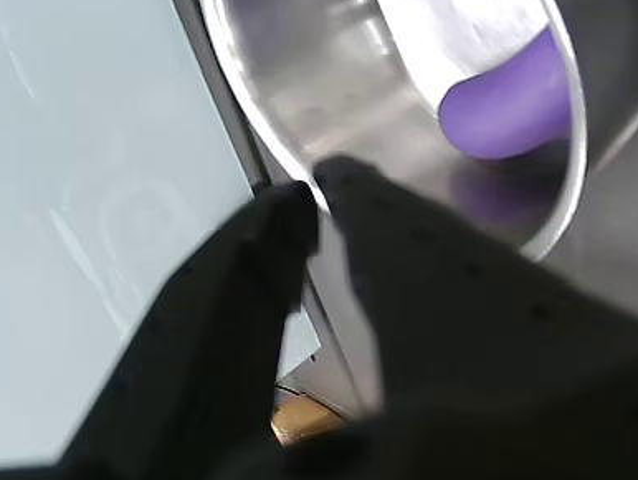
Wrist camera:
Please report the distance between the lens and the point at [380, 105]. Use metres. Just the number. 0.382
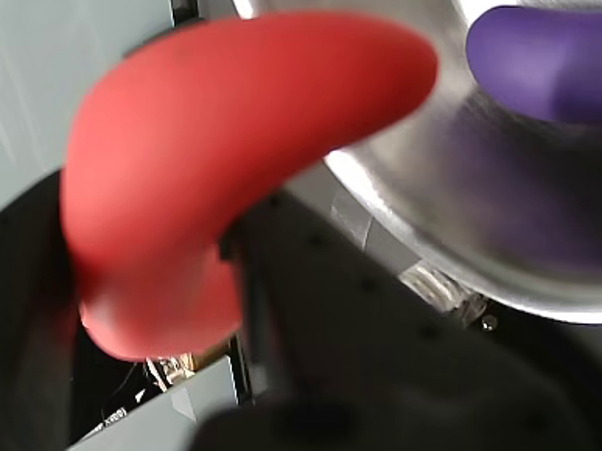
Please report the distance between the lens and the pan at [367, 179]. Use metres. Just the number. 0.246
